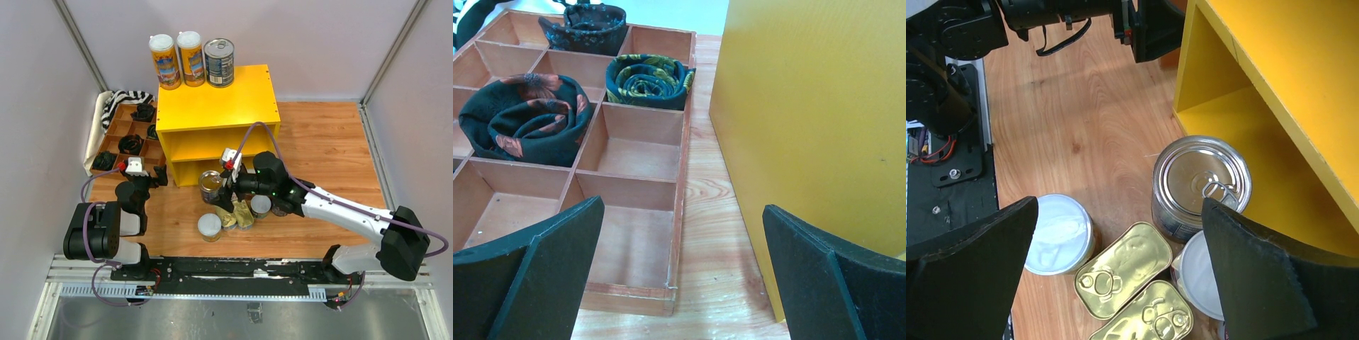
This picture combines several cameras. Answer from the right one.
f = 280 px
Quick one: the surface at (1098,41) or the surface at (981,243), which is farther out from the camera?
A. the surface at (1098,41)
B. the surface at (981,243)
A
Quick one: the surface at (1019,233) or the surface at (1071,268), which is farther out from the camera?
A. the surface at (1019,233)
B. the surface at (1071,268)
B
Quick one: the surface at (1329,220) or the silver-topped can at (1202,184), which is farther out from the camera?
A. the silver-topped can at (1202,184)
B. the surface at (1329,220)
B
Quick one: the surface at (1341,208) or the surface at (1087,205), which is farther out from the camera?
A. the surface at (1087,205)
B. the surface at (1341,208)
A
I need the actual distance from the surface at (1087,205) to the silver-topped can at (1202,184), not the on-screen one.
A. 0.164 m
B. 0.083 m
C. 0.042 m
A
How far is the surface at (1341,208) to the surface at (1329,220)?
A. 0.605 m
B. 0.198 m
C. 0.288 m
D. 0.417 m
B
